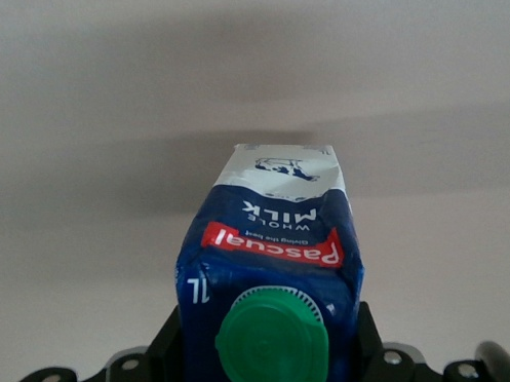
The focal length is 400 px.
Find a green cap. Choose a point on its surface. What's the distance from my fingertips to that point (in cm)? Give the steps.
Where the fingertips would meet: pixel (271, 318), depth ~ 16.4 cm
Green cap: pixel (271, 341), depth ~ 12.0 cm
Ahead = object depth - fingertip depth = 12.0 - 16.4 = -4.4 cm
Right of the fingertips ~ 0.3 cm
Down from the fingertips ~ -0.9 cm
Distance = sqrt(ahead**2 + right**2 + down**2) = sqrt((-4.4)**2 + 0.3**2 + (-0.9)**2) = 4.5 cm
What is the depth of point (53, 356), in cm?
48.5
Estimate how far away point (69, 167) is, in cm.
38.0
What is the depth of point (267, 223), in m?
0.167
